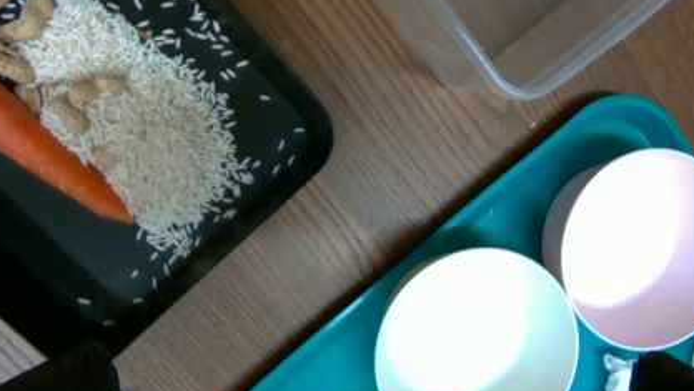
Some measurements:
<question>How much distance separates the camera from the point at [455, 258]?
[A] 70.6 cm
[B] 30.6 cm
[C] 107.4 cm
[D] 46.5 cm</question>
<answer>B</answer>
<question>camera to the point at [35, 250] distance pls
[A] 57.9 cm
[B] 110.3 cm
[C] 30.4 cm</question>
<answer>C</answer>
<question>camera to the point at [333, 303] distance pls
[A] 100.0 cm
[B] 33.4 cm
[C] 19.3 cm
[D] 57.8 cm</question>
<answer>B</answer>
<question>what's the real distance the point at [7, 242] to the point at [333, 303]
[A] 10.6 cm
[B] 18.4 cm
[C] 55.0 cm
[D] 31.8 cm</question>
<answer>B</answer>
